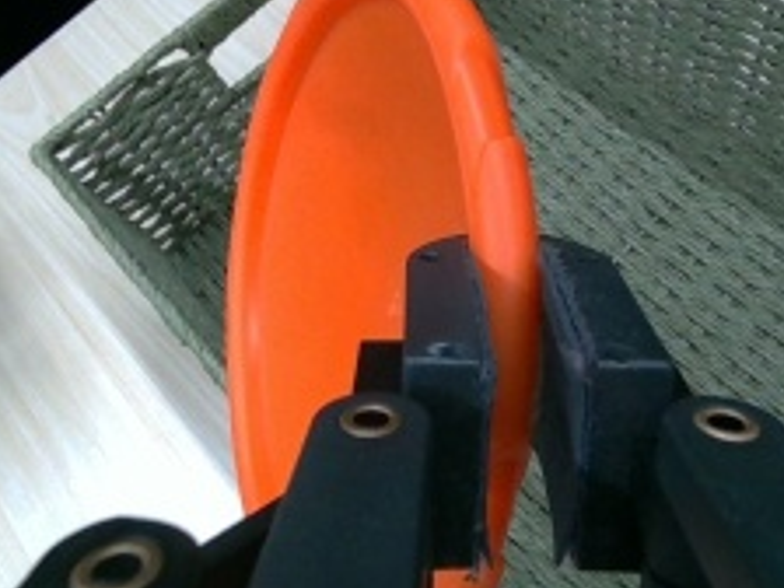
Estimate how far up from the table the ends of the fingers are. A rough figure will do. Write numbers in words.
Two hundred forty-eight millimetres.

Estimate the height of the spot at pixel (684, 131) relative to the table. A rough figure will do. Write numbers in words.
Zero millimetres.

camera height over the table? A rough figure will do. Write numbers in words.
Three hundred fifty millimetres.

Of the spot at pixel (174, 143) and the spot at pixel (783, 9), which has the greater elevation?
The spot at pixel (783, 9).

